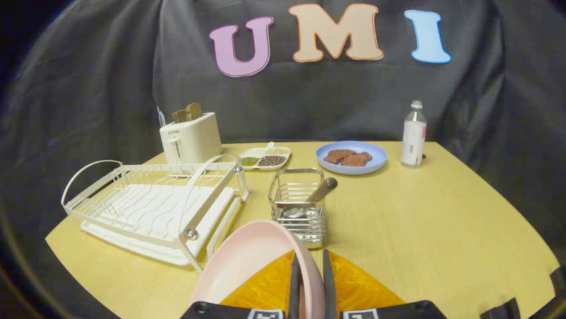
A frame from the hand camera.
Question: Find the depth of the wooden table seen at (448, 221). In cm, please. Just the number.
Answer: 28.6

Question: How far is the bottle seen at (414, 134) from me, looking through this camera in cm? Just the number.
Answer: 45.9

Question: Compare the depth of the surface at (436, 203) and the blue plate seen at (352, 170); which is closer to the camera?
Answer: surface at (436, 203)

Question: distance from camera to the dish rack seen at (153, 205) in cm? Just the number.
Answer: 41.2

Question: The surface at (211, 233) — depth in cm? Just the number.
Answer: 32.9

